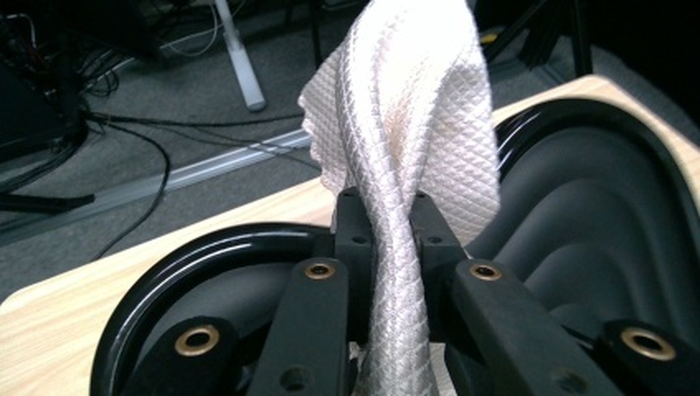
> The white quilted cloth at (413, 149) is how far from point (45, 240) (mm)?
1402 mm
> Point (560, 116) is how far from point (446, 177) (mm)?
89 mm
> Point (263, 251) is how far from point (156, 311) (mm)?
45 mm
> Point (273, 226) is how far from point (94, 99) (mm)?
1676 mm
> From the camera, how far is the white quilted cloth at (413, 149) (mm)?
100 mm
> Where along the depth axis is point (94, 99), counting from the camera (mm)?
1428 mm
